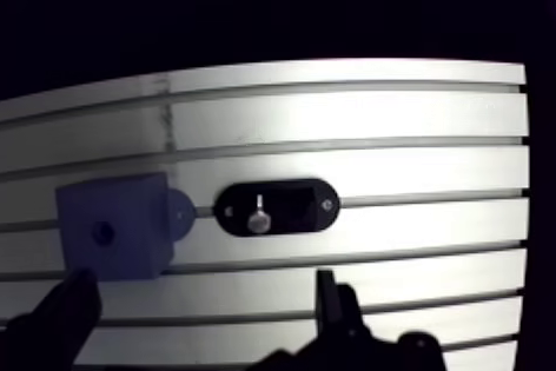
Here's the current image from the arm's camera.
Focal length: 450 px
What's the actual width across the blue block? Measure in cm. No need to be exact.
Roughly 7cm.

